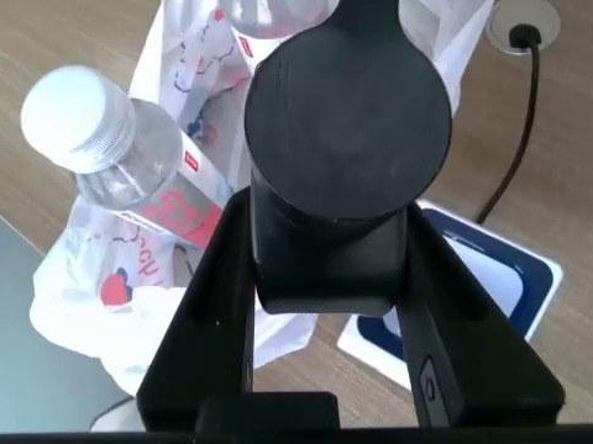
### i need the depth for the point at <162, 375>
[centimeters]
7.1

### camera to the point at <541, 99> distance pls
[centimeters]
32.8

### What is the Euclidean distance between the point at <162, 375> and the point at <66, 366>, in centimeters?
122.5

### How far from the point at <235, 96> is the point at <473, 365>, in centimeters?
33.2

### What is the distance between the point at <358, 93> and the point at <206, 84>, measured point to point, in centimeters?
30.6

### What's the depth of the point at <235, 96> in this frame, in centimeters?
36.2

